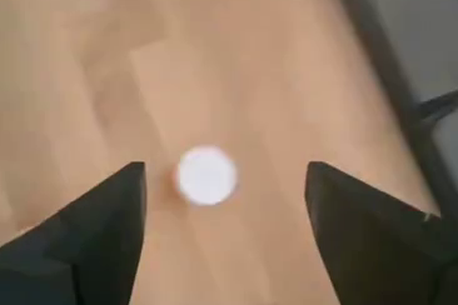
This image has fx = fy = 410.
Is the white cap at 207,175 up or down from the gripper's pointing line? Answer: down
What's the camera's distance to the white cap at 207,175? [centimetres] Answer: 30.7cm
